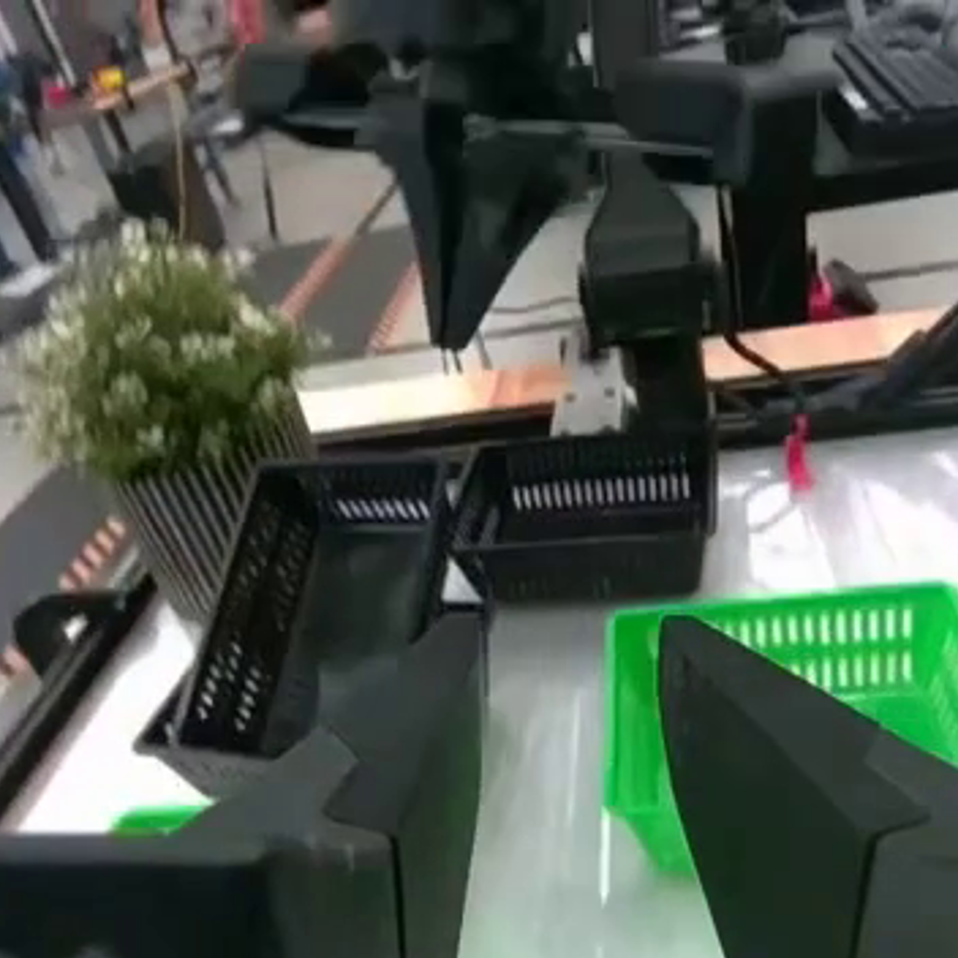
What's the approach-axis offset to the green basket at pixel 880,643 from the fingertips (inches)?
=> Roughly 10.0 in.
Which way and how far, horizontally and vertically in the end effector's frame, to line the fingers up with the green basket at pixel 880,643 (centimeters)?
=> Right by 16.3 cm, down by 14.1 cm.
